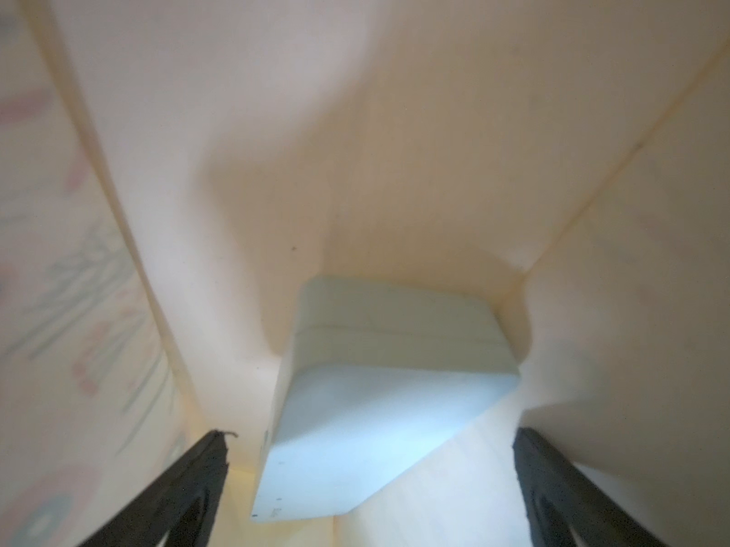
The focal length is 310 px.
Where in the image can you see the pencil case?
[389,378]

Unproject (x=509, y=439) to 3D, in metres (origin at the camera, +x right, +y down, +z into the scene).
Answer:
(0.047, 0.051, 0.100)

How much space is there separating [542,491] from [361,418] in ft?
0.171

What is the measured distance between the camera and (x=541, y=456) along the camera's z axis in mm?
80

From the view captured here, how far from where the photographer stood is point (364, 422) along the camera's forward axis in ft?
0.326

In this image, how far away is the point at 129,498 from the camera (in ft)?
0.441

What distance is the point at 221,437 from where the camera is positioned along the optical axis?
9.4 centimetres

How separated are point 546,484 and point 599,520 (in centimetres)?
1.7

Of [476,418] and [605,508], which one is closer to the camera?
[605,508]

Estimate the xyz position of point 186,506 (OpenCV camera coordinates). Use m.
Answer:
(-0.044, 0.054, 0.077)

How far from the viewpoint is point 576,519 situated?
6.7cm

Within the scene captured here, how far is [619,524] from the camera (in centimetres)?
6.0

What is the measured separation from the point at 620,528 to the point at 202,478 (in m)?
0.097

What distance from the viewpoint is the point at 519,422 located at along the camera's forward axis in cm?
9.7

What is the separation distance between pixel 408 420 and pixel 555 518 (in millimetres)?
45

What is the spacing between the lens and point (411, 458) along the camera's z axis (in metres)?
0.129
